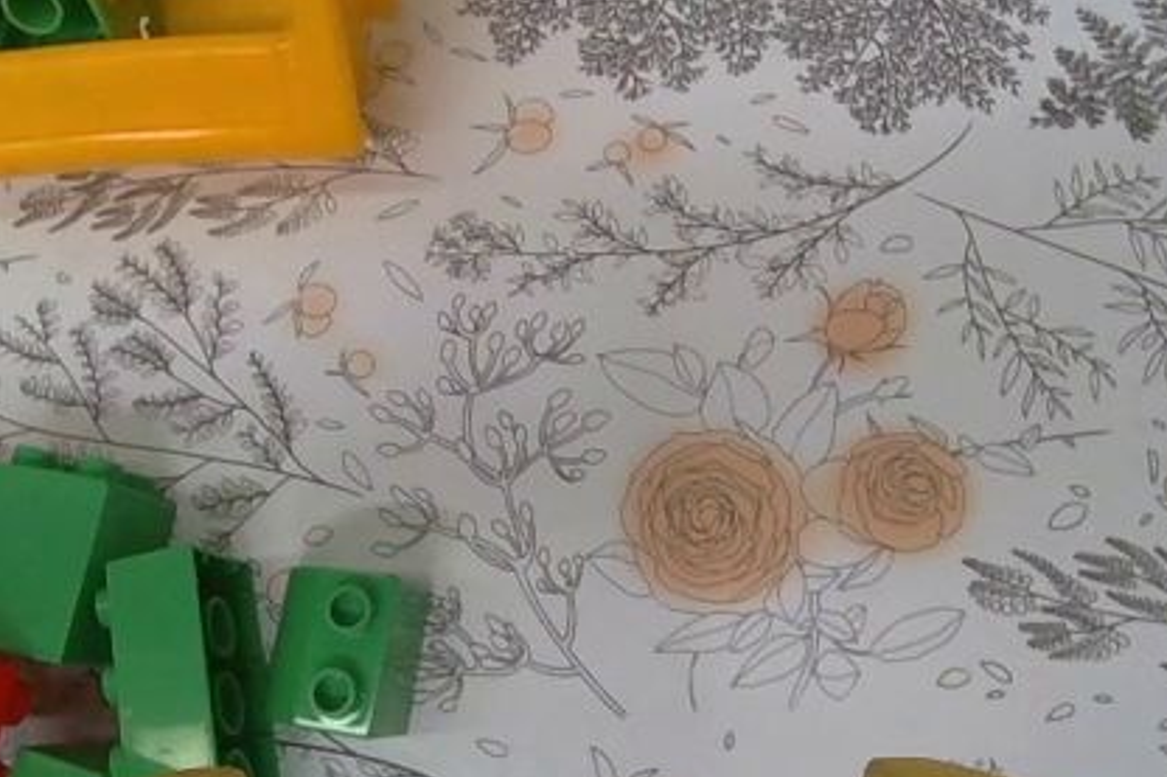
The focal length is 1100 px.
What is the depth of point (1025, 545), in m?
0.23
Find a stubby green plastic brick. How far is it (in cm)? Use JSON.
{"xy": [352, 624], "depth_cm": 21.6}
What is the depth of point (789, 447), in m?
0.24
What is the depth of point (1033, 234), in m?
0.25
